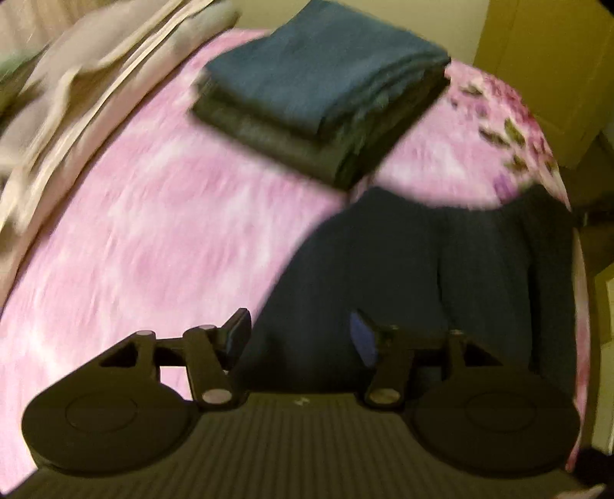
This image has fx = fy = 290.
> Depth to the surface at (134, 221), please.
29.6 cm.
> How far from the camera would you say the surface at (120, 210) is?
30.6 cm.
> I need the actual distance from the surface at (497, 159) to the surface at (436, 236), not the on-screen one.
21.4 cm.
> Okay, the surface at (356, 140) versus the surface at (206, 43): which one's closer to the camera?
The surface at (356, 140).
> What distance separates the surface at (497, 159) from the camera?
31.9 cm.
